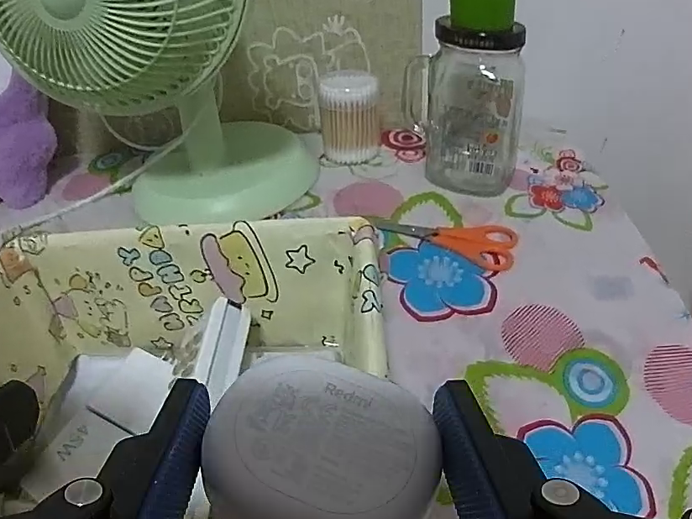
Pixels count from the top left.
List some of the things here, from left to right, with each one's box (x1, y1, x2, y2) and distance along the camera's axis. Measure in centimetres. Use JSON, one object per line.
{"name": "cotton swab container", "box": [317, 71, 380, 165], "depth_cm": 43.9}
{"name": "orange scissors", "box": [371, 219, 519, 273], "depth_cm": 36.6}
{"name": "glass mason jar mug", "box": [404, 17, 525, 197], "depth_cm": 37.1}

